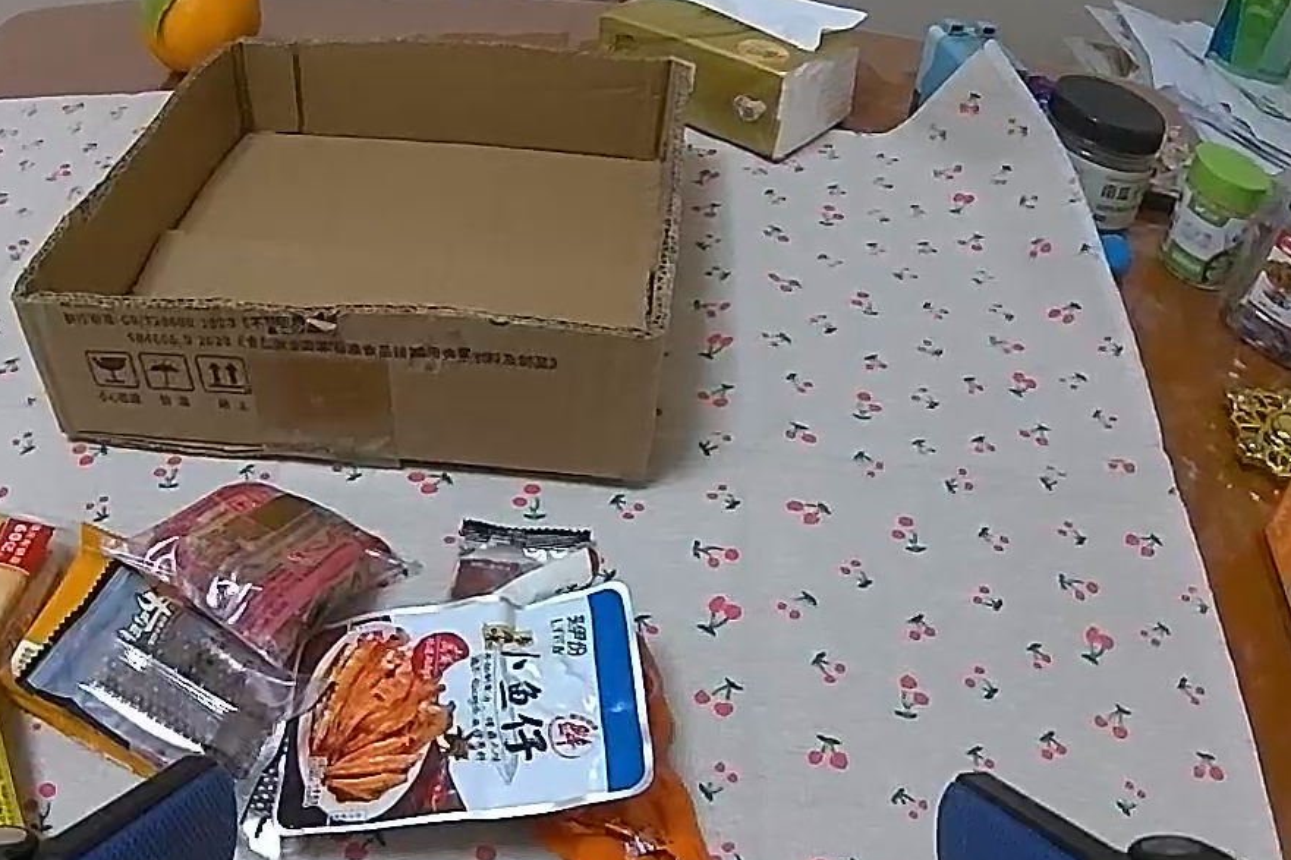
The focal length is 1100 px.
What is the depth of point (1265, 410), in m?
0.478
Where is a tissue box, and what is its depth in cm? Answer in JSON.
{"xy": [761, 94], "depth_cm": 58.2}
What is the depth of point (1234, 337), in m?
0.536
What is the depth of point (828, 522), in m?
0.425
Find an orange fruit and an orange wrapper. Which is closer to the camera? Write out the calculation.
Orange fruit: at (200, 2), depth ≈ 62.0 cm
Orange wrapper: at (646, 856), depth ≈ 29.9 cm
Comparison: 29.9 < 62.0
Closer: orange wrapper
